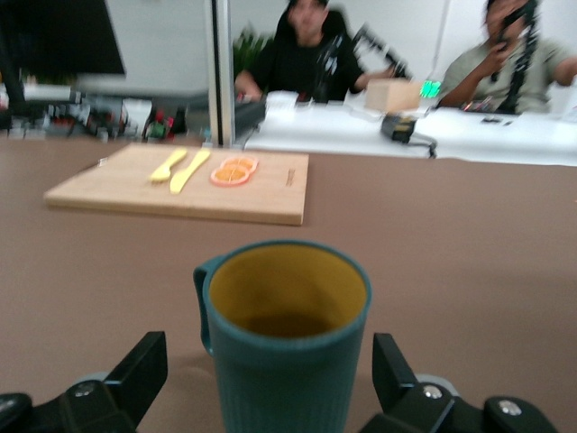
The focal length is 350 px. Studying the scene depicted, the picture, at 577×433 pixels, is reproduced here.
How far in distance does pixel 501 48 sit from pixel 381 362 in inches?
63.47

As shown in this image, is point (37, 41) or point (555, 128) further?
point (555, 128)

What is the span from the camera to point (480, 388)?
0.229m

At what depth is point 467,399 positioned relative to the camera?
22.1cm

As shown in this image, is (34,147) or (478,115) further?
(478,115)

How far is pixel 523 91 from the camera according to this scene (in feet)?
5.013

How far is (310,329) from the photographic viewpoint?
0.686 feet

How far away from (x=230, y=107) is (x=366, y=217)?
35.5 cm

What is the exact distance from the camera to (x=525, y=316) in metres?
0.293

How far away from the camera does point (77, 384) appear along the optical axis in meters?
0.104

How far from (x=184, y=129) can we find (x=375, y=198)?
52.5 centimetres

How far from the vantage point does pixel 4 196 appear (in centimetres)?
46.6

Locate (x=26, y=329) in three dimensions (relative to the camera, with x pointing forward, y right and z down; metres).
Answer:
(0.258, -0.197, 0.081)

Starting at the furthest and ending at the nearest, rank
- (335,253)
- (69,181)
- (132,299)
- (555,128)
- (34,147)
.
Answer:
(555,128)
(34,147)
(69,181)
(132,299)
(335,253)

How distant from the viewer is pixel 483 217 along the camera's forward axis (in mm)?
462

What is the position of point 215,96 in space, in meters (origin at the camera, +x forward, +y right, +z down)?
(0.640, -0.139, -0.228)

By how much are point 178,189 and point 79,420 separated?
396 mm

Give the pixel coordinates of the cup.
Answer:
[284,338]
